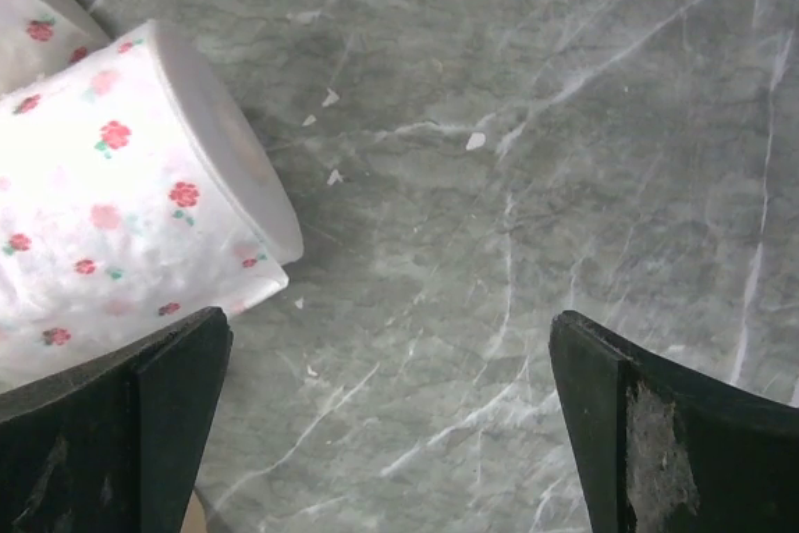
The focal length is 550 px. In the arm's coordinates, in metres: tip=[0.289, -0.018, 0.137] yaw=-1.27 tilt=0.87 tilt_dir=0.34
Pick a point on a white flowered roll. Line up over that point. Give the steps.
White flowered roll: pixel (107, 216)
Going straight down, the gripper lands at: (414, 283)
Offset right in the picture: about -0.100 m
Offset up in the picture: about 0.028 m
Picture right, in the arm's axes = (cos(yaw), sin(yaw)) = (cos(-1.27), sin(-1.27)) = (0.296, -0.955)
Picture up, in the arm's axes = (-sin(yaw), cos(yaw)) = (0.955, 0.296)
Move = offset right * picture right + offset up * picture up = -0.100 * (0.296, -0.955) + 0.028 * (0.955, 0.296) = (-0.003, 0.104) m
Target = tip + move = (0.289, -0.018) + (-0.003, 0.104) = (0.286, 0.086) m
Distance to move = sqrt((-0.003)^2 + 0.104^2) = 0.104 m
Lined up before the move (within 0.02 m)? 0.104 >= 0.02, so no
